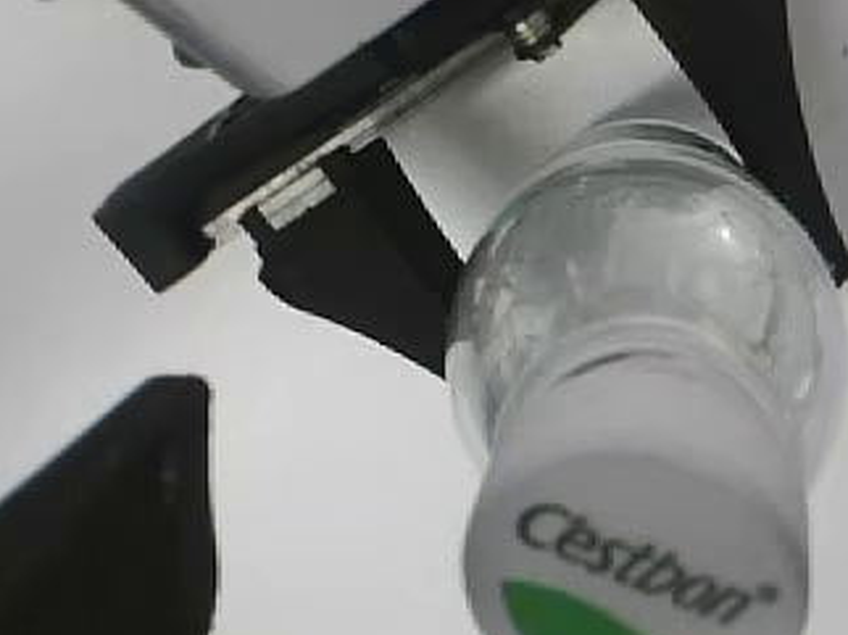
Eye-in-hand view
Prompt: For a straight-on approach to the cap @ <630, 607>, what lateral and vertical repositioning does the gripper need first? I need it in cm.
Response: 0.6 centimetres right / 0.7 centimetres down

Prompt: distance camera the cap @ <630, 607>
I need it in cm.
Response: roughly 11.5 centimetres

